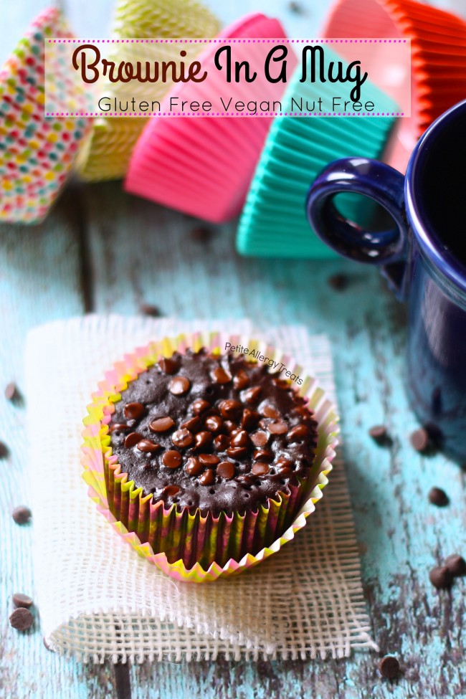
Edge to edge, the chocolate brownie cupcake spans 6.3 centimeters.
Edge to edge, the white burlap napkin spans 12.5 centimeters.
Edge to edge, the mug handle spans 3.0 centimeters.
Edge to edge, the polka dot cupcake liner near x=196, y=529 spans 7.5 centimeters.
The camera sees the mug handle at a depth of 39.6 centimeters.
